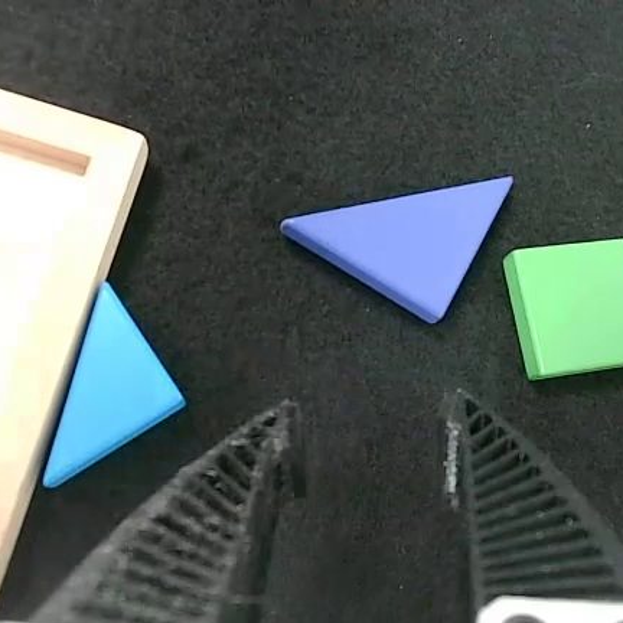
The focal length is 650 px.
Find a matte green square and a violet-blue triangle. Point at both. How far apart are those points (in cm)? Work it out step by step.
Matte green square: pixel (577, 307), depth ≈ 17.6 cm
Violet-blue triangle: pixel (407, 244), depth ≈ 17.2 cm
Difference in the image plane ≈ 4.9 cm
Depth difference = 17.6 − 17.2 = 0.4 cm
Total distance = √(difference in the image plane² + depth difference²) = √(4.9² + 0.4²) = 4.9 cm
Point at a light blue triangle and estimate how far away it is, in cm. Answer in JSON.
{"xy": [104, 384], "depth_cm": 14.9}
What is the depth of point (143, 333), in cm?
16.1
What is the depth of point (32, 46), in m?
0.17
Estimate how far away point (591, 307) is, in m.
0.18
